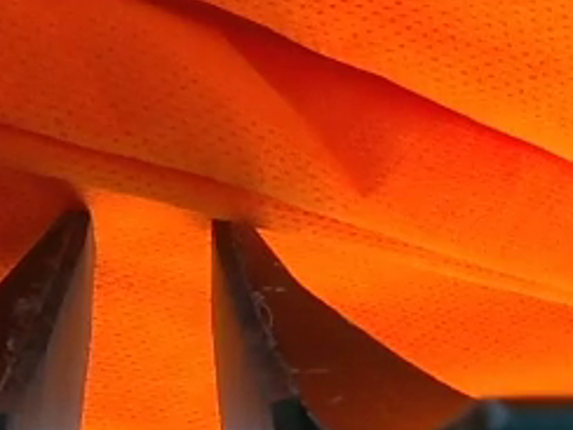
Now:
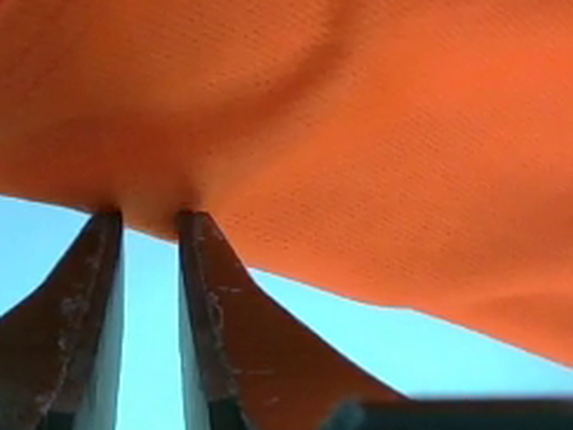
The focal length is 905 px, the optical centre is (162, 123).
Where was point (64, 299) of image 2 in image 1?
on the gripper
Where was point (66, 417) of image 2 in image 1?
on the gripper
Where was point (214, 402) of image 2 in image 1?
on the gripper
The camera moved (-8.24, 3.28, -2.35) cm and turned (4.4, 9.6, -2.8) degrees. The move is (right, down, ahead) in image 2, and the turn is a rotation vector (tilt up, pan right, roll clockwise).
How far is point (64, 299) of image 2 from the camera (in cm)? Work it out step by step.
Match in image 1: it moves with the camera, so can't triangulate
Estimated depth ≈ 10.3 cm
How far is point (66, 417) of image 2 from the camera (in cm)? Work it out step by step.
Match in image 1: it moves with the camera, so can't triangulate
Estimated depth ≈ 6.9 cm
